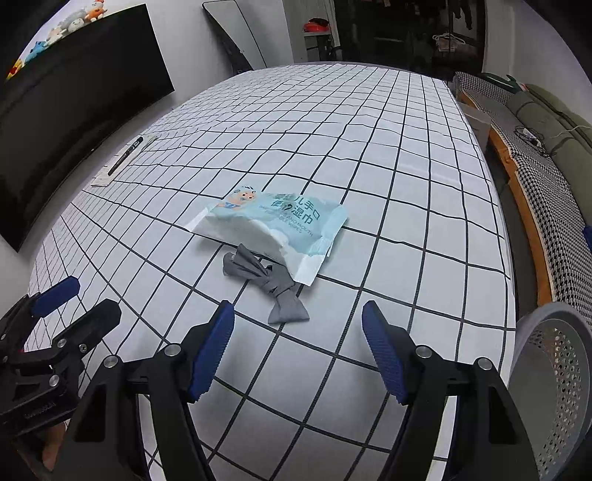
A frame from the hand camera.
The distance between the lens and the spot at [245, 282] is 0.16 metres.
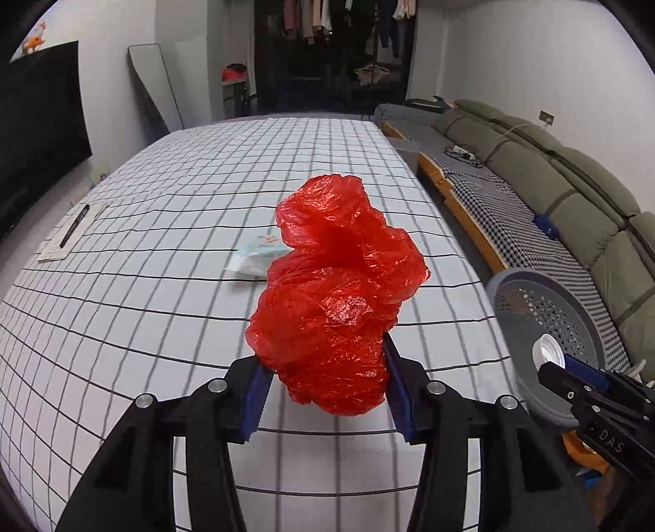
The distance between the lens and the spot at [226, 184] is 0.41 metres.
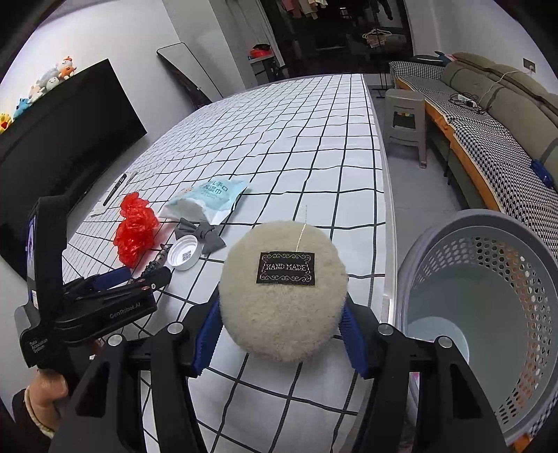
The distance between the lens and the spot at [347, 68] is 2.48 metres.
